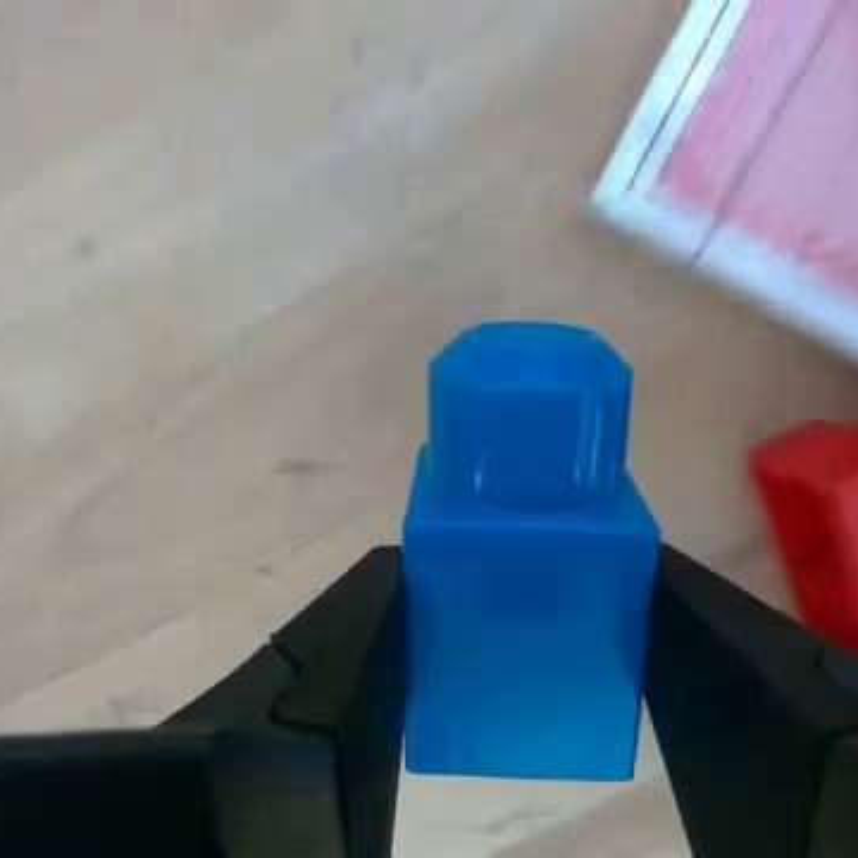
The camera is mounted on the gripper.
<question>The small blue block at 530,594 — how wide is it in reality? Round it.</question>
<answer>3cm</answer>
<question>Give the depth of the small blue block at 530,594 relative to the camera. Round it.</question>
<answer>10cm</answer>
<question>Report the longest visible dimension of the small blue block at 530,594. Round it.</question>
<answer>6cm</answer>
